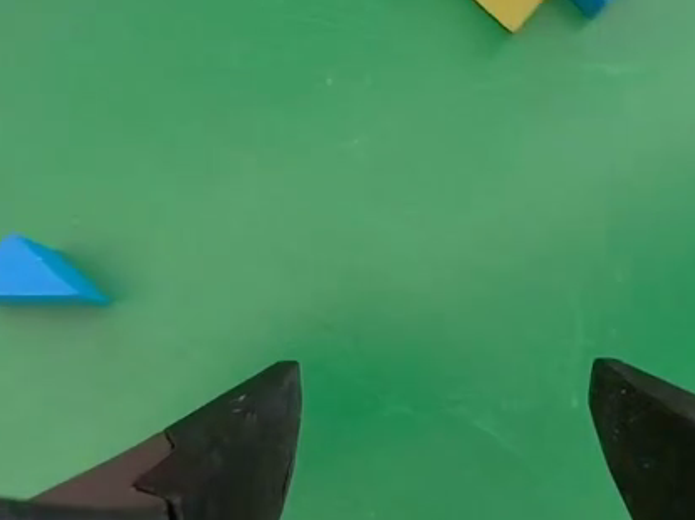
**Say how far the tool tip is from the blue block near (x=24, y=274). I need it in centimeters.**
~14.2 cm

